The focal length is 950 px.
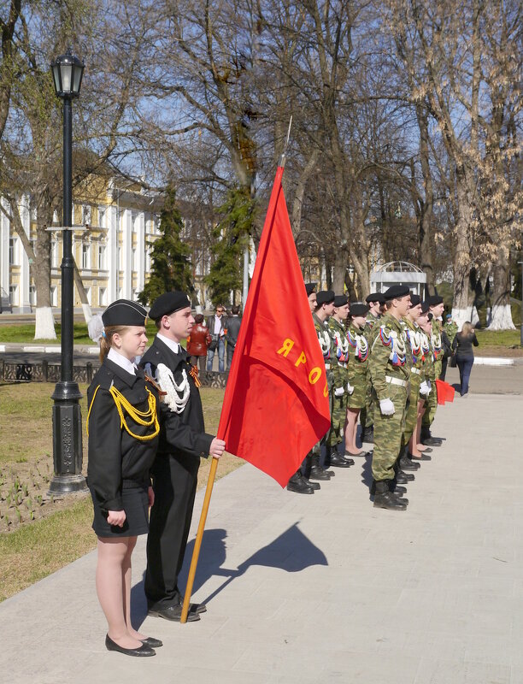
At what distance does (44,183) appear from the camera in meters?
29.8

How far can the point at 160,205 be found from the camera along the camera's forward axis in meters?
64.6

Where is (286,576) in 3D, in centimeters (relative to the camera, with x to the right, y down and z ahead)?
(17, 158, 639)

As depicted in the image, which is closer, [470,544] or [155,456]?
[155,456]

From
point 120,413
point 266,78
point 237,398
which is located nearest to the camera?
point 120,413

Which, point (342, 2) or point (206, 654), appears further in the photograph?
point (342, 2)

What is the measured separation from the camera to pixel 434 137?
108 feet

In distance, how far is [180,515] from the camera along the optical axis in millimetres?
5387

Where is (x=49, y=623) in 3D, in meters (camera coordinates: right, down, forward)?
(-1.20, 1.59, 5.35)

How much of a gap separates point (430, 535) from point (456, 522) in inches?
20.9

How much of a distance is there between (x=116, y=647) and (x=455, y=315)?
94.2 feet

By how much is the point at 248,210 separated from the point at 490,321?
22444 millimetres

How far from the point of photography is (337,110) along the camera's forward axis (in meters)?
29.4

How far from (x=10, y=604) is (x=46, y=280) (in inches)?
1245

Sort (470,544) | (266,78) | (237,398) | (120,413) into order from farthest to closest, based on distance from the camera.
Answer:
(266,78)
(470,544)
(237,398)
(120,413)

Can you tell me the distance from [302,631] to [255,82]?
78.9ft

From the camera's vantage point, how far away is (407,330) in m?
9.23

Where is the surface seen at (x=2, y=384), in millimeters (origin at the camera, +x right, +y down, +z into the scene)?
(-5417, 886, 19859)

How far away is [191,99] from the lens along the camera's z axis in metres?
28.2

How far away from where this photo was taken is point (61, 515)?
812 cm

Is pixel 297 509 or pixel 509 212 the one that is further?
pixel 509 212

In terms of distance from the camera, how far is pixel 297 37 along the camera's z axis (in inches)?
1116

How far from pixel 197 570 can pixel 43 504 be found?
2786 millimetres
